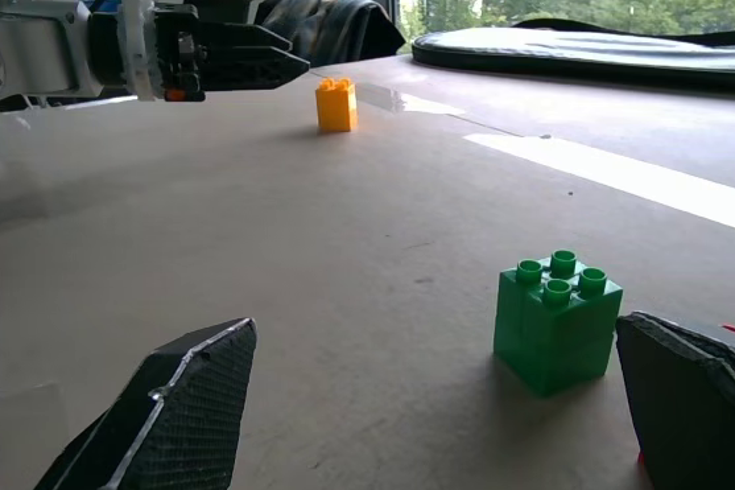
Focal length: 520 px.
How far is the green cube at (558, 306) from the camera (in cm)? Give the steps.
True span ≈ 5.2 cm
Edge pixels: (550, 394), (564, 251)
Span in pixels = sqrt((564 - 550)^2 + (394 - 251)^2) = 144 px
Depth = focal length * true span / span in pixels = 520 * 5.2 / 144 = 18.8 cm
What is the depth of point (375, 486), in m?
0.162
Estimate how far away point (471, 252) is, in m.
0.279
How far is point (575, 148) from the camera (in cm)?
40.9
